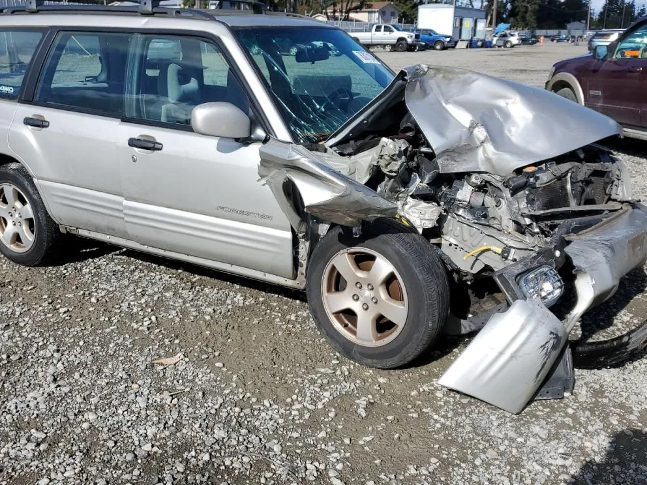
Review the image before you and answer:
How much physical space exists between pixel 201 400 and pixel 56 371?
90 cm

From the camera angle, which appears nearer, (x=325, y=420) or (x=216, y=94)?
(x=325, y=420)

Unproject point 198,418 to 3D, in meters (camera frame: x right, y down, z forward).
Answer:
(-0.62, 0.87, 3.27)

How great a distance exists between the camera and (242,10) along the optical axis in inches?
201

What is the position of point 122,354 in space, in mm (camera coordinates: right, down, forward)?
(-1179, 656, 3871)

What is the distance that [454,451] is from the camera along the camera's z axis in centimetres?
306

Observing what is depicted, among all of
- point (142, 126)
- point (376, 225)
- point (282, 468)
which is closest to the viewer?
point (282, 468)

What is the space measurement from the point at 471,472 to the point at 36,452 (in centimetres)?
195

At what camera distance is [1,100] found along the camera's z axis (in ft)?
15.9

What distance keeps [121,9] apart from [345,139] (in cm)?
193

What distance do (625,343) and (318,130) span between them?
2.03 metres

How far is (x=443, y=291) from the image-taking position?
3350mm

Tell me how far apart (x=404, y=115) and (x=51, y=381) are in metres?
2.54

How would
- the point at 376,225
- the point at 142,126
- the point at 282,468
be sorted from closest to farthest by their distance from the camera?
the point at 282,468, the point at 376,225, the point at 142,126

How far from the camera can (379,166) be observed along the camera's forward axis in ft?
12.2

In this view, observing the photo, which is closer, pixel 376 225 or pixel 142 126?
pixel 376 225

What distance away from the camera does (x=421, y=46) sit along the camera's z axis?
45.7m

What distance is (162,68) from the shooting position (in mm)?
4188

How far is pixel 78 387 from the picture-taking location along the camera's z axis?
3.53 m

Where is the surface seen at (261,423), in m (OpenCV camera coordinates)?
(-0.30, 0.88, 3.24)

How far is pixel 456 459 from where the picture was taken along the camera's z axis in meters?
3.01

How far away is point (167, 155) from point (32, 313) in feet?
4.73
